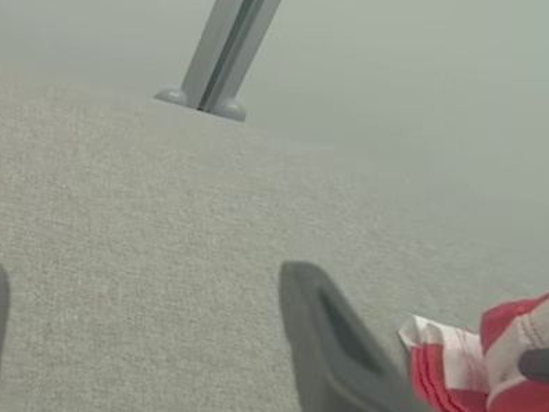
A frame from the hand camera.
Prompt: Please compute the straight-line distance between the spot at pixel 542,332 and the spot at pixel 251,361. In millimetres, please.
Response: approx 105 mm

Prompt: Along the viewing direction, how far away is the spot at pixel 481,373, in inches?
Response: About 11.9 in.

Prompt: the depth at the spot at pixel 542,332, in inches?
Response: Roughly 10.6 in.

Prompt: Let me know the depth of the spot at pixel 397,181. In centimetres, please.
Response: The spot at pixel 397,181 sits about 48.6 cm away.

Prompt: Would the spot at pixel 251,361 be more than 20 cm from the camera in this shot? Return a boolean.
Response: True

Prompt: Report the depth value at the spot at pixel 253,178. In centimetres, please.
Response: The depth is 39.3 cm.

